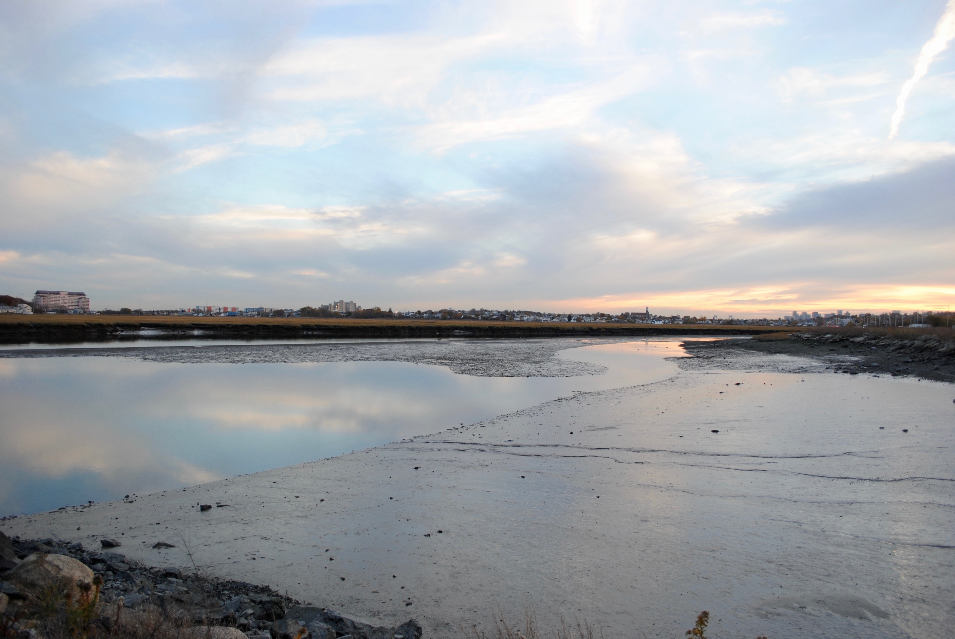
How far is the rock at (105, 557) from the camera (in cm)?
507.8
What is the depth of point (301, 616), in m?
4.176
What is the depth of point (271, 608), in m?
4.164
